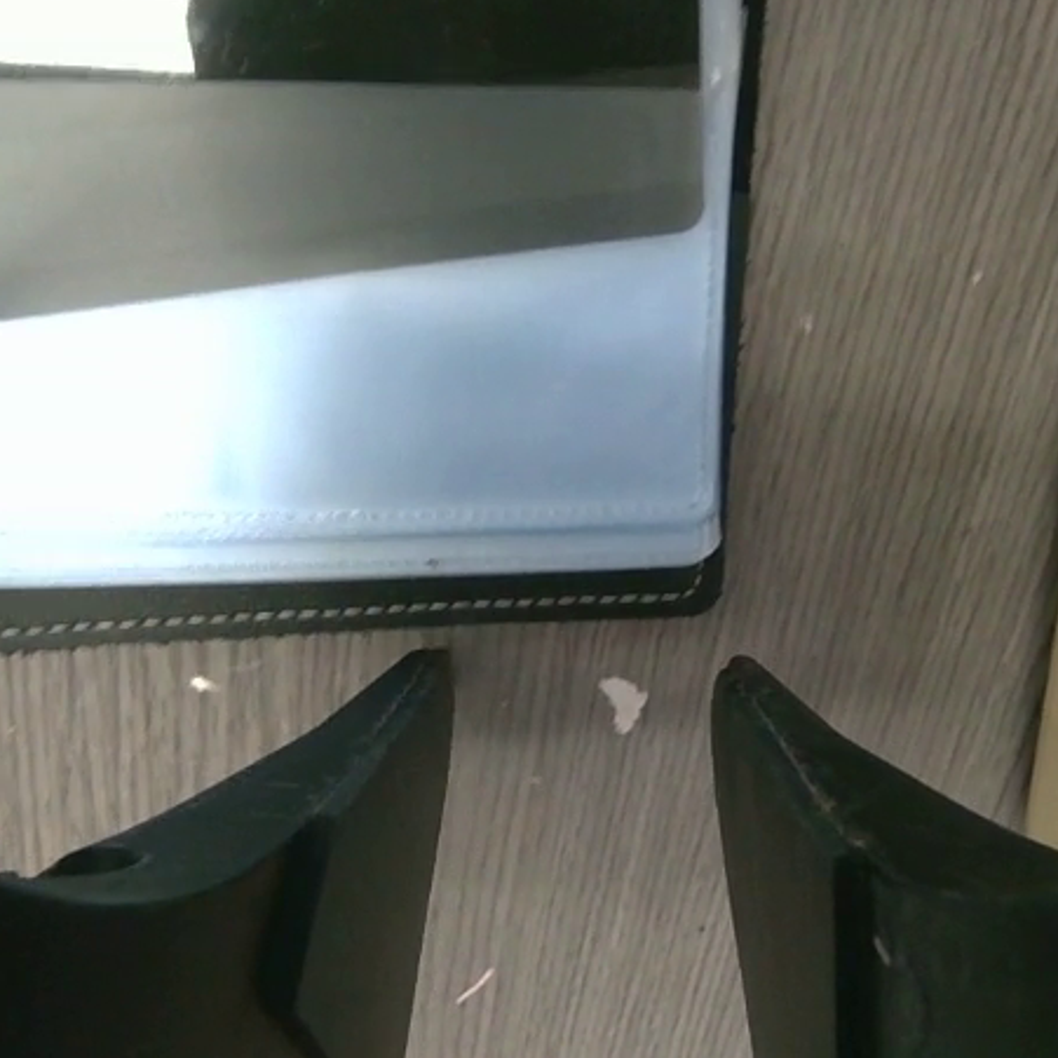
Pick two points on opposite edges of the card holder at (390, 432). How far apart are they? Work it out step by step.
Real span ≈ 6.6 cm
Edge pixels: (272, 83), (272, 632)
Span in pixels = 632 - 83 = 549 px
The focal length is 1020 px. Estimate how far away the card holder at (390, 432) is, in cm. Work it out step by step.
Depth = focal length × real span / span in pixels = 1020 × 6.6 / 549 = 12.3 cm
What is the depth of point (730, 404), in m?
0.136
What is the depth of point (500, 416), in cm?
12.7
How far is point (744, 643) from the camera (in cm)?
15.6
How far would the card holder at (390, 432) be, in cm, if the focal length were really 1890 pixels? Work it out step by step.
Depth = focal length × real span / span in pixels = 1890 × 6.6 / 549 = 22.7 cm
